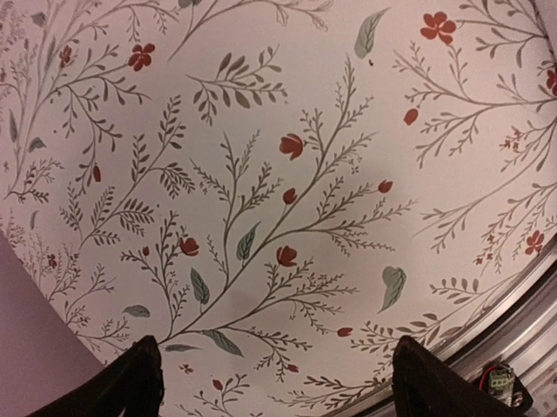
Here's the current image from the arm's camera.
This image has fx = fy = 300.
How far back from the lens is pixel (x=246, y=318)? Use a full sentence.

Along the camera's viewing axis, pixel (x=246, y=318) is 6.6 inches out.

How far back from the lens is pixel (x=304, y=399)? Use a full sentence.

Along the camera's viewing axis, pixel (x=304, y=399) is 6.8 inches out.

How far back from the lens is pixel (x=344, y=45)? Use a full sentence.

Along the camera's viewing axis, pixel (x=344, y=45) is 5.0 inches out.

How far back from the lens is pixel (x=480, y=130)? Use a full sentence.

Along the camera's viewing axis, pixel (x=480, y=130) is 4.8 inches out.

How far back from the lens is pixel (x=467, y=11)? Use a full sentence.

Along the camera's viewing axis, pixel (x=467, y=11) is 4.3 inches out.

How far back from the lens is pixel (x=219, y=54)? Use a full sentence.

Along the camera's viewing axis, pixel (x=219, y=54) is 5.5 inches out.

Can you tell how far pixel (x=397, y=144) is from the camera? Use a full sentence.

Pixel (x=397, y=144) sits 5.2 inches from the camera.

